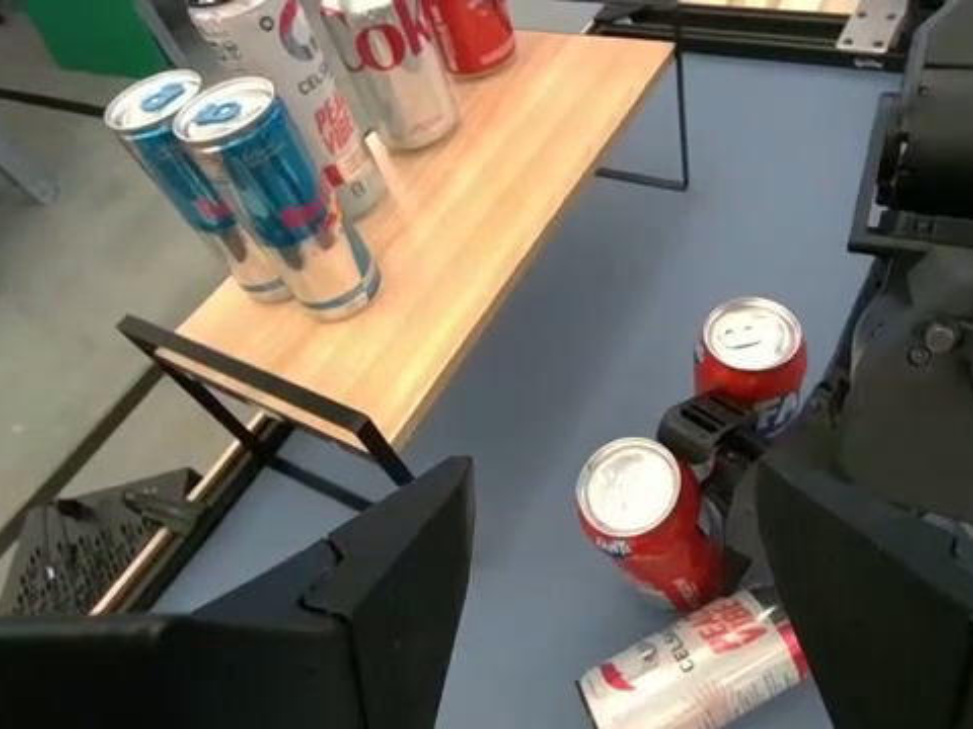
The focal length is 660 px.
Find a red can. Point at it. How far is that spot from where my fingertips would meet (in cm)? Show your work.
Where the fingertips would meet: at (614, 483), depth ≈ 11.0 cm
Red can: at (635, 493), depth ≈ 31.1 cm
Forward = object depth - fingertip depth = 31.1 - 11.0 = 20.1 cm
Right of the fingertips ≈ 2.9 cm
Down from the fingertips ≈ 4.0 cm
Distance = sqrt(forward^2 + right^2 + down^2) = sqrt(20.1^2 + 2.9^2 + 4.0^2) = 20.7 cm
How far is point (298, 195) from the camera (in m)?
0.308
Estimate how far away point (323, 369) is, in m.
0.353
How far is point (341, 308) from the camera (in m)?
0.362
